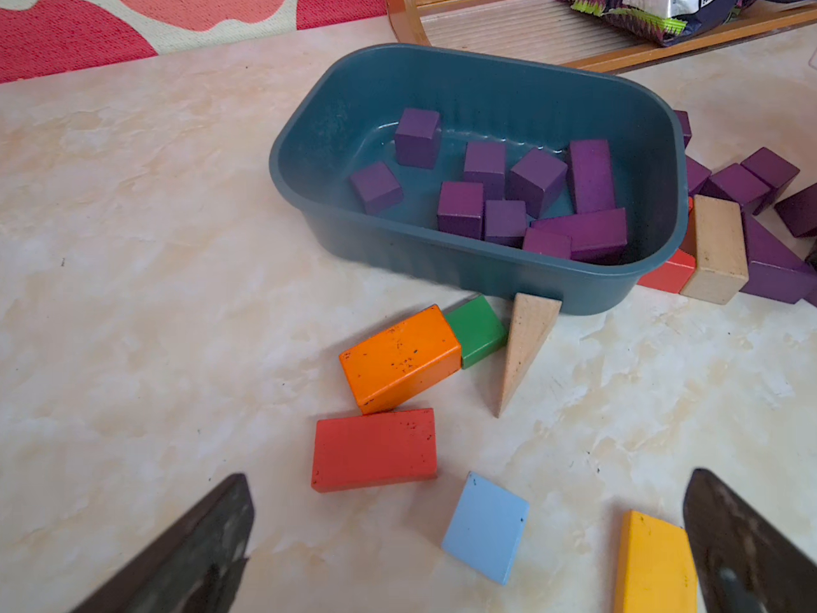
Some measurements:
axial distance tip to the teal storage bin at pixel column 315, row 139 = 0.234 m
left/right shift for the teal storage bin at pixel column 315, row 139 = left: 0.102 m
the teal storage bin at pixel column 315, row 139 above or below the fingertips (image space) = above
